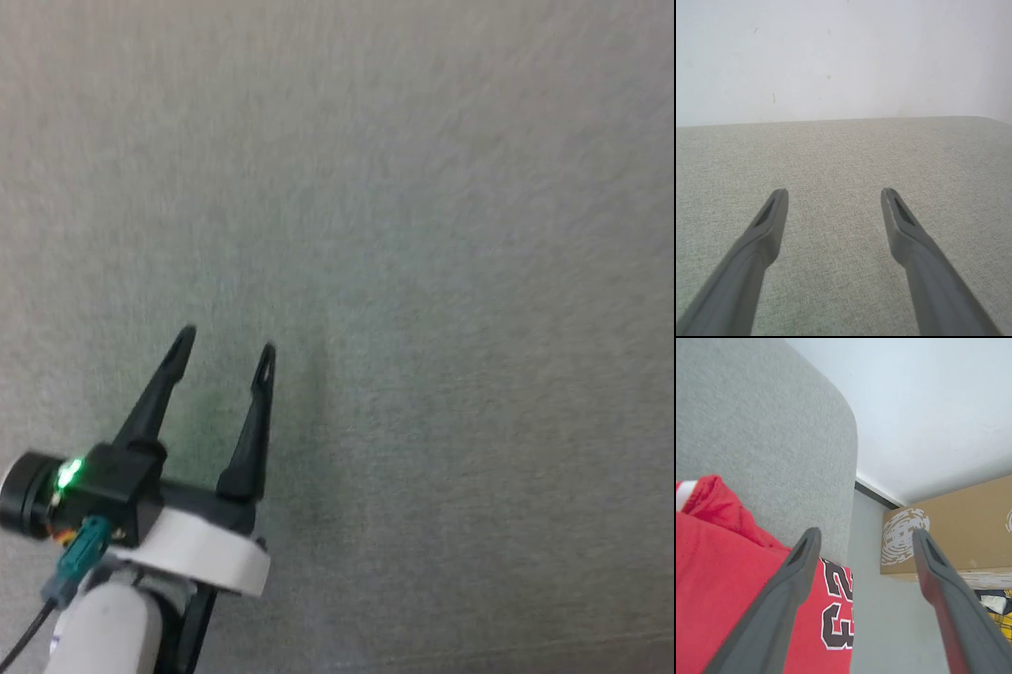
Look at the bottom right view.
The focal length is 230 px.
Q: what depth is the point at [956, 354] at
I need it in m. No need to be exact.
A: 0.39 m
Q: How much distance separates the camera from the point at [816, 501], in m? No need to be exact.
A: 0.25 m
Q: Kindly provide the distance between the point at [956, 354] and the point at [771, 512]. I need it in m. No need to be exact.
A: 0.42 m
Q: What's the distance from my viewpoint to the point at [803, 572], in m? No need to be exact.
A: 0.09 m
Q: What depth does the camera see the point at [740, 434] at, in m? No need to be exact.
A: 0.22 m
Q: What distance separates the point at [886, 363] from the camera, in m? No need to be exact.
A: 0.43 m
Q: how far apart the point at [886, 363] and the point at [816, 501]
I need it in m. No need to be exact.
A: 0.34 m
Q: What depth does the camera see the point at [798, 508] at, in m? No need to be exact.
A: 0.24 m
